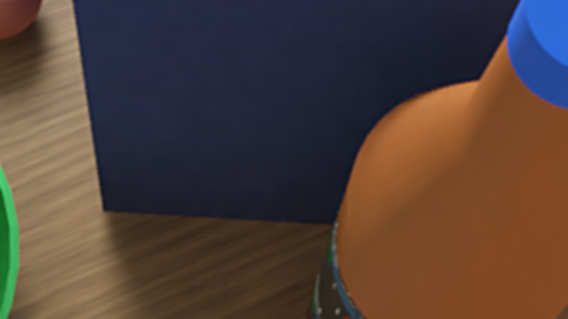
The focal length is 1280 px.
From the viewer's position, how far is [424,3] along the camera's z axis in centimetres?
37.8

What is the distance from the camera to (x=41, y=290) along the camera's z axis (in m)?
0.542

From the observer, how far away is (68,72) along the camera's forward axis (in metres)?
0.579

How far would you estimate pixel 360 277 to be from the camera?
37.3 centimetres
